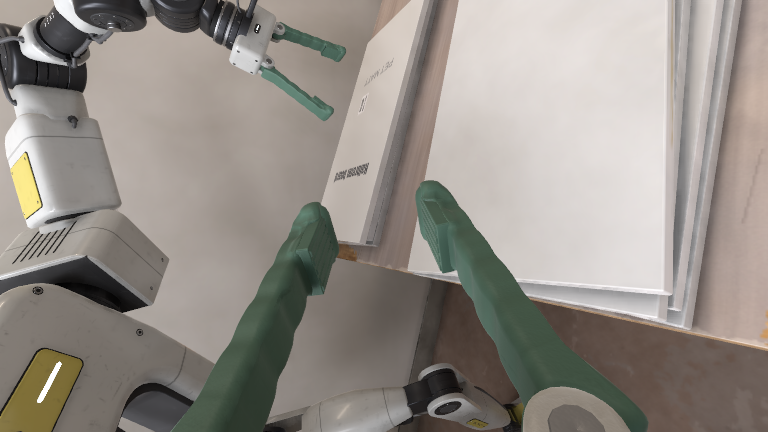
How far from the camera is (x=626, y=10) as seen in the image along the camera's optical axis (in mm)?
344

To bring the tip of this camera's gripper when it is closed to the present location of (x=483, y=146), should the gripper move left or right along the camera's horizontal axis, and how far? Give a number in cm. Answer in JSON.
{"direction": "right", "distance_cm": 14.2}

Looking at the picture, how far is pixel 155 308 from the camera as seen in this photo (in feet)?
3.394

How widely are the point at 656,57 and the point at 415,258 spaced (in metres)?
0.360

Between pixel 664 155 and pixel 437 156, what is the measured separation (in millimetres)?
314

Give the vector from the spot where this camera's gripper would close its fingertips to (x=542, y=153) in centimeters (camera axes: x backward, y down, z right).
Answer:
(-20.2, -7.3, 18.4)

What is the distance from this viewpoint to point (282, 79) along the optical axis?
0.536 meters

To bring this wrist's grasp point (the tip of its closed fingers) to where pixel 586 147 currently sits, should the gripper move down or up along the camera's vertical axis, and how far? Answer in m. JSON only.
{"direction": "up", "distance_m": 0.071}

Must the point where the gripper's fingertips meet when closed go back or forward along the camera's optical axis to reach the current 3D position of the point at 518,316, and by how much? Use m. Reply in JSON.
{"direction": "back", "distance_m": 0.087}

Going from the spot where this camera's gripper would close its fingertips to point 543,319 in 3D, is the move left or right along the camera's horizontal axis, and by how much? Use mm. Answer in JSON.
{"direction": "right", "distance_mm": 46}

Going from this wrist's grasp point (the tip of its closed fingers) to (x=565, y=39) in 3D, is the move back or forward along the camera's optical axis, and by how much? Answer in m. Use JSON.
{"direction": "forward", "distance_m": 0.223}

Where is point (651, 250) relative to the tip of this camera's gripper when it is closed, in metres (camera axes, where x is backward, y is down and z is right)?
(-0.088, 0.025, 0.215)

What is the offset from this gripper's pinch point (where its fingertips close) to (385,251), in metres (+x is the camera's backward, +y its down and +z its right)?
(-0.563, 0.076, 0.008)

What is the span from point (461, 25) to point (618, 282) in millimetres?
527

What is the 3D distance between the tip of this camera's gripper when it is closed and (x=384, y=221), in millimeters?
602

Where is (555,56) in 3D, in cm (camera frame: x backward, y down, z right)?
(-40.5, -19.3, 20.7)

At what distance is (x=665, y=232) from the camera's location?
262mm

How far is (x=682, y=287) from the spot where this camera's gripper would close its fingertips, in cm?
27.8

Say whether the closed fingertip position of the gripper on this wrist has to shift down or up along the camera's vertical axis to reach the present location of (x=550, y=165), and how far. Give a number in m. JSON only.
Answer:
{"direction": "up", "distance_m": 0.058}

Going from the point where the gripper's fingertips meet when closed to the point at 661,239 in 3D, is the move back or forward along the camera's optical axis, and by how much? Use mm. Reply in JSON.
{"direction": "forward", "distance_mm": 84}
